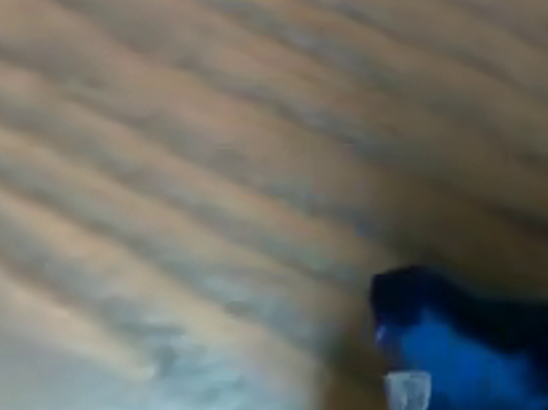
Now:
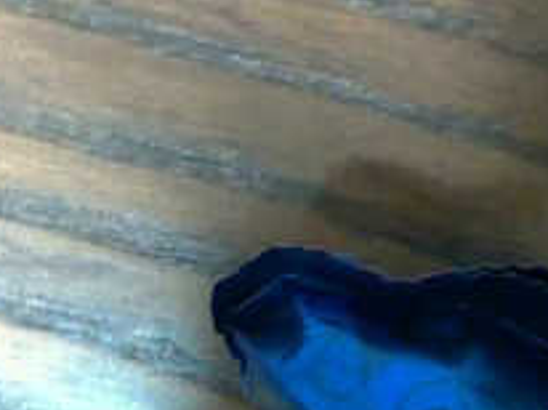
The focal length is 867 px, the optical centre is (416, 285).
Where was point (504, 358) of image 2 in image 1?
[546, 368]
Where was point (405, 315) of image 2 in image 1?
[489, 333]
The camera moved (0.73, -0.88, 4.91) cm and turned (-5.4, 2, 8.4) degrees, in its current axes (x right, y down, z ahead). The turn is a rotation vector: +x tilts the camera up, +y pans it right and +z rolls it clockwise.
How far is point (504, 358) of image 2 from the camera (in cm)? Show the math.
In image 1: (546, 368)
Lens distortion: small
Without the rotation = (546, 368) rotated by (5.4, -2, -8.4) degrees = (520, 269)
Parallax in y = 269 - 358 = -89 px
Pixels from centre = 269 - 285 = -16 px
Depth = (focal length * move down - pixels from centre * move ahead) / parallax = (867 * (-0.88) - (-16) * 4.91) / (-89) = (-762.96 - (-78.56)) / (-89) = -684.4 / (-89) = 7.7 cm
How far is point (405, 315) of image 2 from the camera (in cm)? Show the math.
In image 1: (489, 333)
Lens distortion: small
Without the rotation = (489, 333) rotated by (5.4, -2, -8.4) degrees = (459, 243)
Parallax in y = 243 - 315 = -72 px
Pixels from centre = 243 - 285 = -42 px
Depth = (focal length * move down - pixels from centre * move ahead) / parallax = (867 * (-0.88) - (-42) * 4.91) / (-72) = (-762.96 - (-206.22)) / (-72) = -556.74 / (-72) = 7.7 cm
